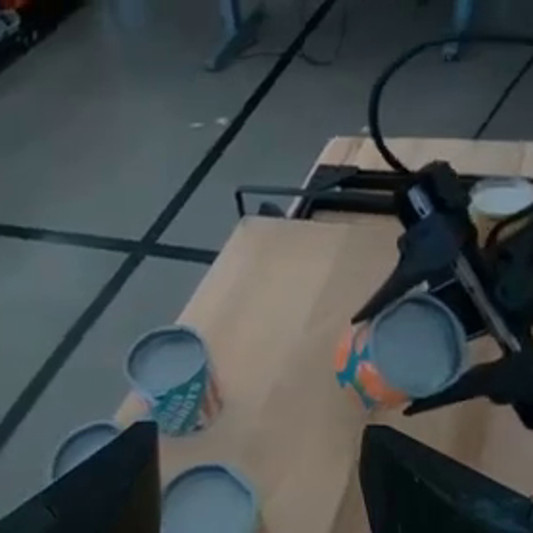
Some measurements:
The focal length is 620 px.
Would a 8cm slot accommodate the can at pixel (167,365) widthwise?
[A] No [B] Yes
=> B
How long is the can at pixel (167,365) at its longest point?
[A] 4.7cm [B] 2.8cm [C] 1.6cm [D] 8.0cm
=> D
